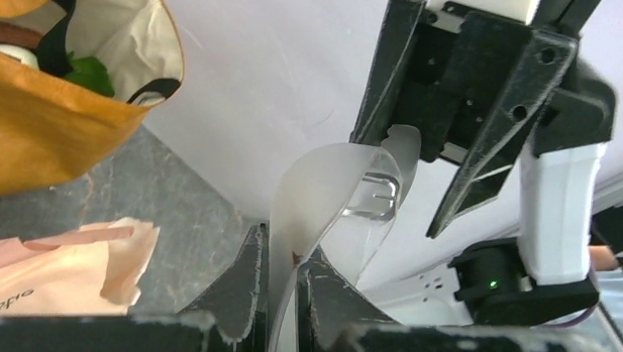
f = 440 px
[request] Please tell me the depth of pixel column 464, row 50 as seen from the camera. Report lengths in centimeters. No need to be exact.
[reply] Looks like 27 cm.
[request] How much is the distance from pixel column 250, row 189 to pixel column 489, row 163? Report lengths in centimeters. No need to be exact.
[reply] It's about 66 cm.
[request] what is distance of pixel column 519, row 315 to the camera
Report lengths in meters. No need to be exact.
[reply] Roughly 0.47 m from the viewpoint.
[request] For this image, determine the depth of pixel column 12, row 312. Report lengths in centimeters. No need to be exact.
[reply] Maybe 26 cm.
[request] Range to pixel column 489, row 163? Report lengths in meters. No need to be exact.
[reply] Approximately 0.26 m.
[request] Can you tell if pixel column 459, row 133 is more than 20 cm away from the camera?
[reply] Yes.
